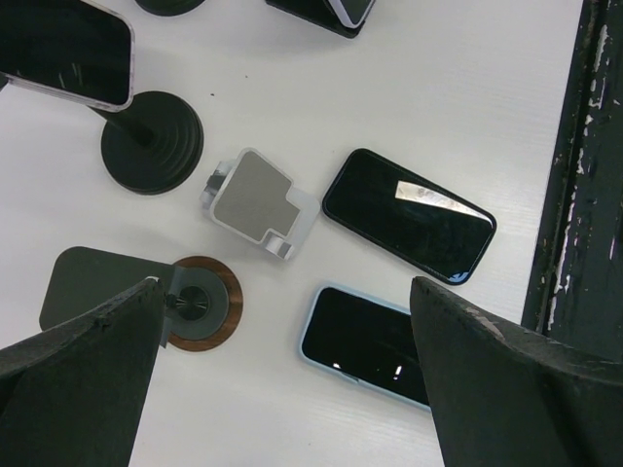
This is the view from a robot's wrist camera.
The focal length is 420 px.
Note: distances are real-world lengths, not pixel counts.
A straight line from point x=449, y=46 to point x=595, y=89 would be 14.0cm long.
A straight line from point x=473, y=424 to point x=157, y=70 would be 47.4cm long.
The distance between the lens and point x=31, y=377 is 7.0cm.
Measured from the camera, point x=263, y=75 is 44.3cm away.
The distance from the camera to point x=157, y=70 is 45.9cm.
